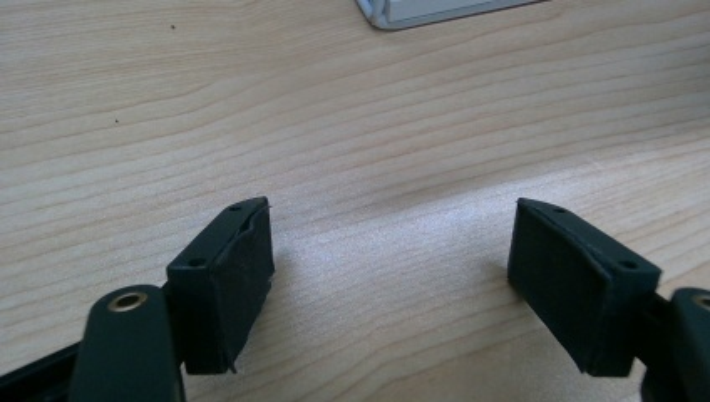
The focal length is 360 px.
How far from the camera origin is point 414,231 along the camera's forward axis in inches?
4.43

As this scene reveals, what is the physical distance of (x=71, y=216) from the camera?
0.115 metres

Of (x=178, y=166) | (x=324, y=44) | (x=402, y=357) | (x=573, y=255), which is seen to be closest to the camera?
(x=573, y=255)

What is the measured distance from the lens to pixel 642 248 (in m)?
0.109

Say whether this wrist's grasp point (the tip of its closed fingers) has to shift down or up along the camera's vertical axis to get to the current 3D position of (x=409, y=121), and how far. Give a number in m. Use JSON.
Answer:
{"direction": "up", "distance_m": 0.037}

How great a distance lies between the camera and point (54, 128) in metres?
0.133

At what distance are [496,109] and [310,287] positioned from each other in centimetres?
9.5

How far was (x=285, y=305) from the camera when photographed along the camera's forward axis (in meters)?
0.101

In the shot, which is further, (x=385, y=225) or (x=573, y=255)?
(x=385, y=225)

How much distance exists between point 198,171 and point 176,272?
0.070 meters

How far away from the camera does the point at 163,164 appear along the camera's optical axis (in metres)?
0.125

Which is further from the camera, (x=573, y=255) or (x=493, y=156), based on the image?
(x=493, y=156)

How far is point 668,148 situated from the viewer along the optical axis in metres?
0.128

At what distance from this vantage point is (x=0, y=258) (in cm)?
10.8

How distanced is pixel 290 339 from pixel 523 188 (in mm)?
87

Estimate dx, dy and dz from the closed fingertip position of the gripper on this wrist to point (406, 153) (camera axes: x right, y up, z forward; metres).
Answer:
(0.008, 0.024, 0.014)

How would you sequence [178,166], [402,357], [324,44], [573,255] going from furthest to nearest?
[324,44] → [178,166] → [402,357] → [573,255]

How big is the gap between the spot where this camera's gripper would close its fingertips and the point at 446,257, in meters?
0.020

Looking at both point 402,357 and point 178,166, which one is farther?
point 178,166

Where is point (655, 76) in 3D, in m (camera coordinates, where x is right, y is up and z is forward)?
(0.122, 0.051, 0.146)

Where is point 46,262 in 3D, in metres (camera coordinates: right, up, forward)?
(-0.092, -0.018, 0.107)

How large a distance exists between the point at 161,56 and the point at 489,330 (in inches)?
6.37

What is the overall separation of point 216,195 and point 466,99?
98 millimetres

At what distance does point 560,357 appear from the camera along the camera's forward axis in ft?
0.309

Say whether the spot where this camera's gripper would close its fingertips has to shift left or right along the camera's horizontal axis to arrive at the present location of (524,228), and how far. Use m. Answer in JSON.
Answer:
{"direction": "right", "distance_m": 0.031}

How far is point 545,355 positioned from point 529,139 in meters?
0.073

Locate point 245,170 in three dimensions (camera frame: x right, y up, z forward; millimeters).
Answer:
(-37, 11, 124)
